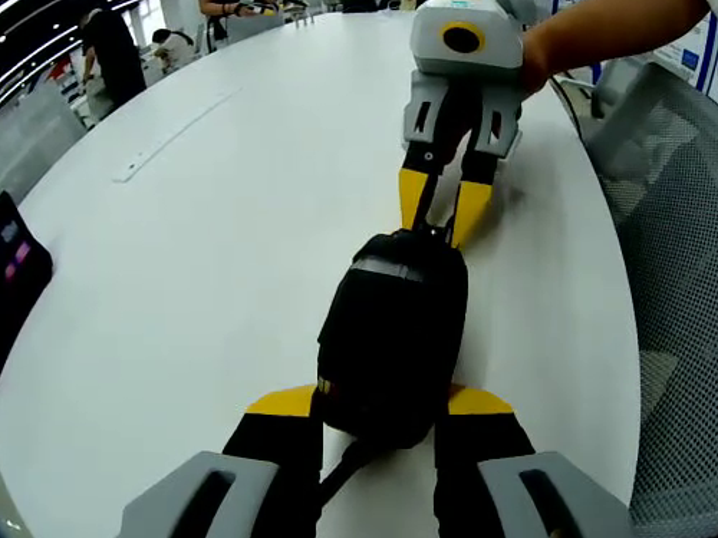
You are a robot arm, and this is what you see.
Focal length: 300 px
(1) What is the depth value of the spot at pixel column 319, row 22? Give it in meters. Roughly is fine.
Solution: 1.14 m
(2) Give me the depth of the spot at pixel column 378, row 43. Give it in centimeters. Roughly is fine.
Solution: 65 cm
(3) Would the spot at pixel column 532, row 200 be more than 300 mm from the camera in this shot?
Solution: no
